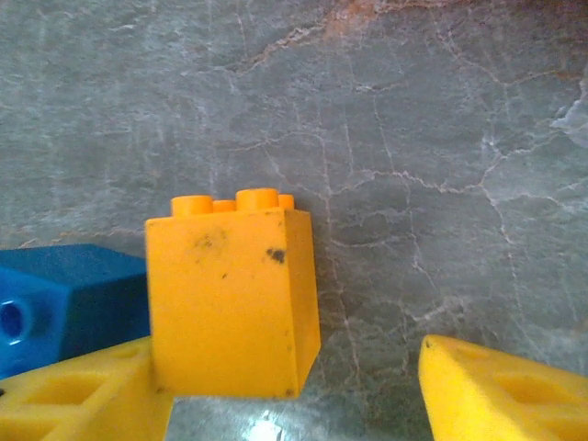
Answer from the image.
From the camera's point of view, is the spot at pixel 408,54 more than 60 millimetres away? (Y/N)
Y.
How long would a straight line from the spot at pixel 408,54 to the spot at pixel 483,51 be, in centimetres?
1.9 centimetres.
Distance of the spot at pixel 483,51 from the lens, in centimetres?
9.3 centimetres.
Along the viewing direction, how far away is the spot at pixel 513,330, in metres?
0.091 metres.
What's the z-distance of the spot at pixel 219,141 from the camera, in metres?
0.109 metres.
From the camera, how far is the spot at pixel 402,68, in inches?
3.8 inches.
